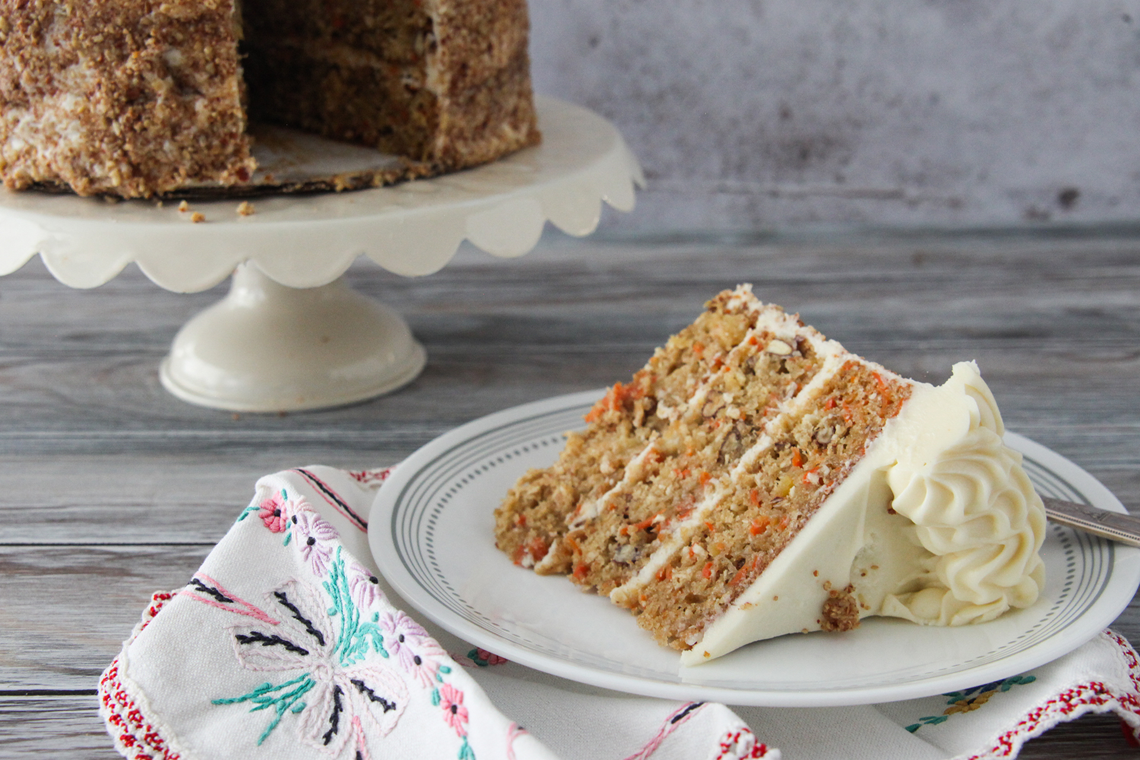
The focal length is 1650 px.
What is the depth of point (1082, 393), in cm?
69.0
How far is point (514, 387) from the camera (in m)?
0.703
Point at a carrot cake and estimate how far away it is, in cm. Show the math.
Pixel: (782, 490)
Endpoints: (518, 485), (1038, 499)
Apparent size = √((1038 − 518)² + (499 − 485)²) = 520 px
Actual size ≈ 14.8 cm
Depth = focal length × actual size / apparent size = 1650 × 14.8 / 520 = 47.0 cm
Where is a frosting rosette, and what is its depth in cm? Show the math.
Pixel: (967, 515)
Endpoints: (965, 363), (969, 622)
Apparent size = √((969 − 965)² + (622 − 363)²) = 259 px
Actual size ≈ 7.1 cm
Depth = focal length × actual size / apparent size = 1650 × 7.1 / 259 = 45.2 cm
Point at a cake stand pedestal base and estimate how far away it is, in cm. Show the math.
Pixel: (291, 348)
Endpoints: (163, 361), (418, 343)
Apparent size = √((418 − 163)² + (361 − 343)²) = 256 px
Actual size ≈ 10.7 cm
Depth = focal length × actual size / apparent size = 1650 × 10.7 / 256 = 69.0 cm
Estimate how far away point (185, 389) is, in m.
0.685
